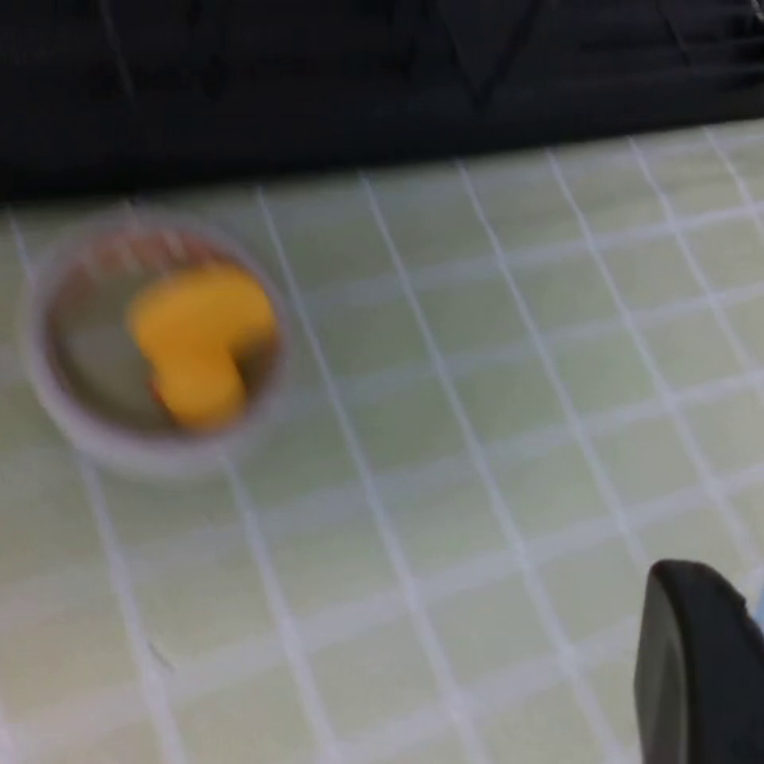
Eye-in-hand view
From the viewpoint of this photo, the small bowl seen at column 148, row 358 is 36.0 cm away.
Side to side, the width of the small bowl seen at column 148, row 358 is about 9.8 cm.
